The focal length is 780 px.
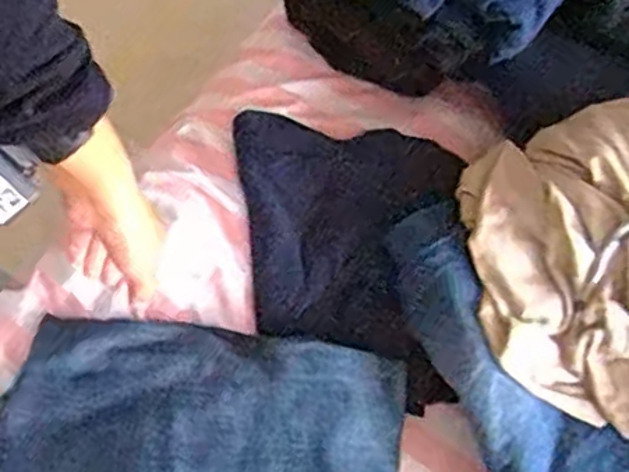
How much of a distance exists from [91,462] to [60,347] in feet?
0.31

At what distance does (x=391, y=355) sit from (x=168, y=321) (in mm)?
176

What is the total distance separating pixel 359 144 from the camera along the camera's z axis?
2.271ft

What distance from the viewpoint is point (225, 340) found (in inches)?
24.47

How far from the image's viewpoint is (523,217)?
0.60 metres

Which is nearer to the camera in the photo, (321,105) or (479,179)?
(479,179)

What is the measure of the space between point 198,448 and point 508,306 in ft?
0.80

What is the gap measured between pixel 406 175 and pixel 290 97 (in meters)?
0.14

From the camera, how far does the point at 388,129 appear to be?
2.286ft

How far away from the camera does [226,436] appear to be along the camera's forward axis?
1.918 feet

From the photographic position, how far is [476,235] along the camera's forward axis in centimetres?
59.9

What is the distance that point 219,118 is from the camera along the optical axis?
716 mm

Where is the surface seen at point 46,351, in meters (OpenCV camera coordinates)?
(-0.210, 0.088, 0.616)

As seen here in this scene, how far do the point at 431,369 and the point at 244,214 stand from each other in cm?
19.7

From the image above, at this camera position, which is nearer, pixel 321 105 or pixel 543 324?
pixel 543 324

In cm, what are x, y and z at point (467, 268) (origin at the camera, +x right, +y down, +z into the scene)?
(11.3, 2.2, 60.3)

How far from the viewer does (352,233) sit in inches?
25.12

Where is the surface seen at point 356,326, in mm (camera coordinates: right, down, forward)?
(31, 68, 637)

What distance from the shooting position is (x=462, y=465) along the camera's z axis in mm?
644

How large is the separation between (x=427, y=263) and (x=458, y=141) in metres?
0.14
